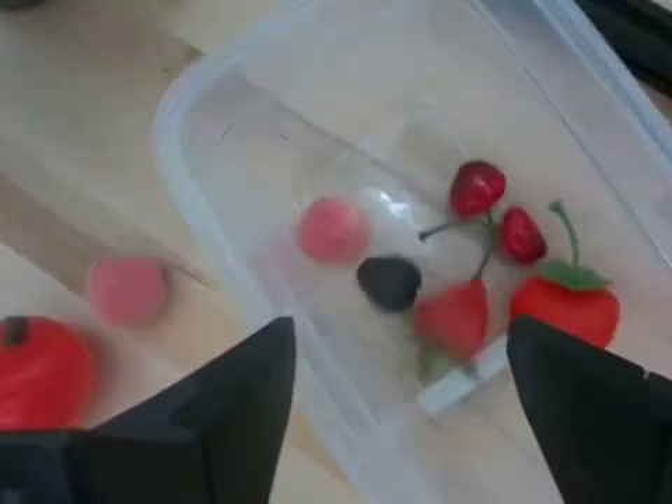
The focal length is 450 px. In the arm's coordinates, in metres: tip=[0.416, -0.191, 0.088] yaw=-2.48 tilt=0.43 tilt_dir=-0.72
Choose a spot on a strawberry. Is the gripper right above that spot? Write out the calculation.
Strawberry: at (455, 321)
Spot straight below the gripper: (400, 309)
Error right in the image ≈ 0.023 m
Error up in the image ≈ -0.004 m
Image right, in the arm's axes = (cos(yaw), sin(yaw)) = (cos(-2.48), sin(-2.48)) = (-0.789, -0.614)
Image up, in the arm's axes = (-sin(yaw), cos(yaw)) = (0.614, -0.789)
Move = error right * image right + error up * image up = 0.023 * (-0.789, -0.614) + (-0.004) * (0.614, -0.789) = (-0.021, -0.011) m
Target = tip + move = (0.416, -0.191) + (-0.021, -0.011) = (0.395, -0.202) m
Length of the move = sqrt((-0.021)^2 + (-0.011)^2) = 0.024 m
Lined up (within 0.02 m)? 0.024 >= 0.02, so no
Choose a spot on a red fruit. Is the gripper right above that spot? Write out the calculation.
Red fruit: at (7, 370)
Spot straight below the gripper: (400, 309)
Error right in the image ≈ -0.148 m
Error up in the image ≈ -0.021 m
Image right, in the arm's axes = (cos(yaw), sin(yaw)) = (cos(-2.48), sin(-2.48)) = (-0.789, -0.614)
Image up, in the arm's axes = (-sin(yaw), cos(yaw)) = (0.614, -0.789)
Move = error right * image right + error up * image up = -0.148 * (-0.789, -0.614) + (-0.021) * (0.614, -0.789) = (0.104, 0.107) m
Target = tip + move = (0.416, -0.191) + (0.104, 0.107) = (0.520, -0.084) m
Length of the move = sqrt(0.104^2 + 0.107^2) = 0.149 m
Lined up (within 0.02 m)? 0.149 >= 0.02, so no
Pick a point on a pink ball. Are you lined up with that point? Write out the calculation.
Pink ball: at (332, 227)
Spot straight below the gripper: (400, 309)
Error right in the image ≈ -0.031 m
Error up in the image ≈ 0.037 m
Image right, in the arm's axes = (cos(yaw), sin(yaw)) = (cos(-2.48), sin(-2.48)) = (-0.789, -0.614)
Image up, in the arm's axes = (-sin(yaw), cos(yaw)) = (0.614, -0.789)
Move = error right * image right + error up * image up = -0.031 * (-0.789, -0.614) + 0.037 * (0.614, -0.789) = (0.047, -0.010) m
Target = tip + move = (0.416, -0.191) + (0.047, -0.010) = (0.463, -0.201) m
Length of the move = sqrt(0.047^2 + (-0.010)^2) = 0.048 m
Lined up (within 0.02 m)? 0.048 >= 0.02, so no
